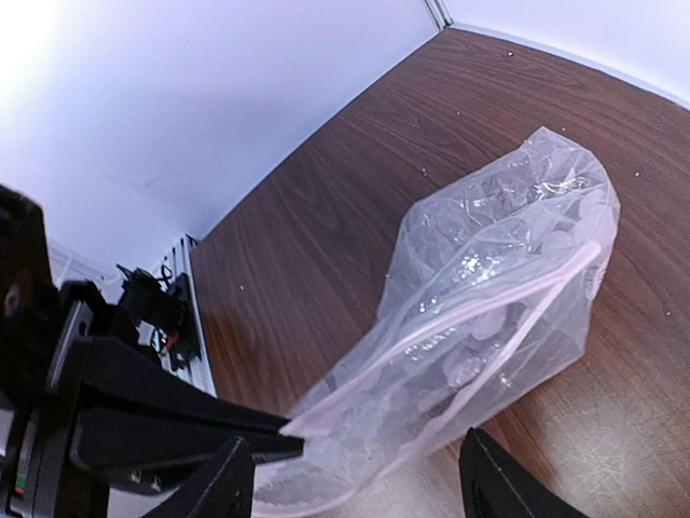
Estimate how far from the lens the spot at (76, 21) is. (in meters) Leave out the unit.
0.383
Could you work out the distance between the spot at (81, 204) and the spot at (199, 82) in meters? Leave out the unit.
0.326
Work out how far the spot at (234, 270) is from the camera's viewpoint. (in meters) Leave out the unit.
0.571
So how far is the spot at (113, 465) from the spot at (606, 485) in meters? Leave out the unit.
0.313
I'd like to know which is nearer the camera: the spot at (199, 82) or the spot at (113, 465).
spot at (113, 465)
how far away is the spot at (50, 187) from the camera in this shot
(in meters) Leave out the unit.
0.517
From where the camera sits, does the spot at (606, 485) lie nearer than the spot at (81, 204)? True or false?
True
